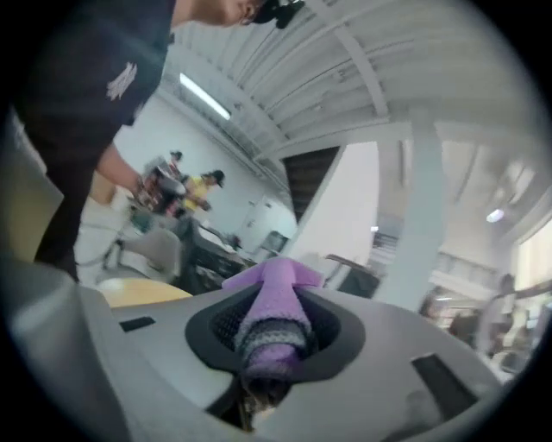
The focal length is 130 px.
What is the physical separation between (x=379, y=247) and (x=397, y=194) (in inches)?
95.87

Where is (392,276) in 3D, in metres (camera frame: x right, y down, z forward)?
(0.499, 0.250, 0.420)

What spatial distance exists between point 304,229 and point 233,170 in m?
2.888

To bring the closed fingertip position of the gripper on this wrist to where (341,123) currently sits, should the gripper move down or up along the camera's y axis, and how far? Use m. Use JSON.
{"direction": "up", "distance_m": 1.147}

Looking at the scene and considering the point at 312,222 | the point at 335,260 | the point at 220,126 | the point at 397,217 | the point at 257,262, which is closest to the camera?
the point at 335,260

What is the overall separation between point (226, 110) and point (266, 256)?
2.418 metres

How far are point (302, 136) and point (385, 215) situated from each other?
195.06 inches

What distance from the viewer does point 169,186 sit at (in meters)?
0.239

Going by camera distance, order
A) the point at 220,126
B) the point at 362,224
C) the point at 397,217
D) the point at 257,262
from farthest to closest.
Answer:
the point at 397,217 → the point at 220,126 → the point at 362,224 → the point at 257,262

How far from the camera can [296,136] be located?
6.536 feet

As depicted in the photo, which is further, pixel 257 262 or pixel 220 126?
pixel 220 126

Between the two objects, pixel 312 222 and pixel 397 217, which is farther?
pixel 397 217

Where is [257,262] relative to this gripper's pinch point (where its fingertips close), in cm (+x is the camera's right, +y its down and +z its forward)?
(-27.5, 59.9, 173.7)

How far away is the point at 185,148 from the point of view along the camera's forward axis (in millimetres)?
2462

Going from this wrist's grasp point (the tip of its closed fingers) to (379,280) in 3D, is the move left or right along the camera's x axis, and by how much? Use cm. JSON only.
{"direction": "right", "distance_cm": 74.0}

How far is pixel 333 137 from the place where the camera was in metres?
1.382

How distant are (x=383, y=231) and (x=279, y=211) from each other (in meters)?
4.722

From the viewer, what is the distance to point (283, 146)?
204.7 centimetres

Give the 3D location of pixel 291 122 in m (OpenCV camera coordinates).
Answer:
(0.238, -1.502, 1.752)

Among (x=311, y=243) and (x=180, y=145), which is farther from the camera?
(x=180, y=145)

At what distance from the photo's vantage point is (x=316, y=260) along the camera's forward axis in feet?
4.634

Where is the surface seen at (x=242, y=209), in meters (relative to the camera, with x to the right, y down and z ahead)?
(-0.977, -0.263, 3.673)

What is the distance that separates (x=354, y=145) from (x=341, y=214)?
0.948 metres

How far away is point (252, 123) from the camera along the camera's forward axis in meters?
2.179

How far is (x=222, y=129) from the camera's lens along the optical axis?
280.2 centimetres

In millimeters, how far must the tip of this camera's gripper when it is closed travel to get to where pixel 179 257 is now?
1073

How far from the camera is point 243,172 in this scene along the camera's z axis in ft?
11.322
